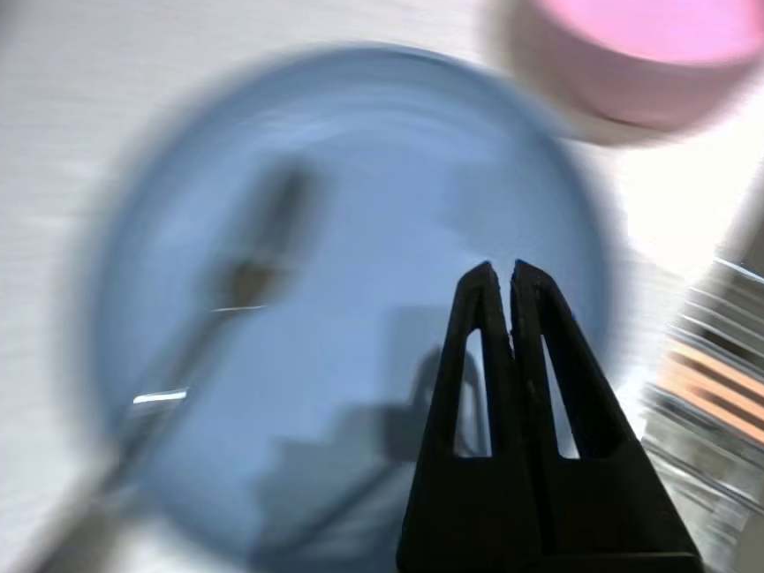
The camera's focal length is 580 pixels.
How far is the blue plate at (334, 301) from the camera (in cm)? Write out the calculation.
Physical span ≈ 20.7 cm
Opposite edges: (143, 499), (527, 102)
Apparent span = √((527 − 143)² + (499 − 102)²) = 552 px
Distance = focal length × physical span ÷ apparent span = 580 × 20.7 ÷ 552 = 21.8 cm
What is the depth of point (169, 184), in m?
0.241
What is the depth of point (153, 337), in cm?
22.9
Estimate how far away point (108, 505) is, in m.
0.224
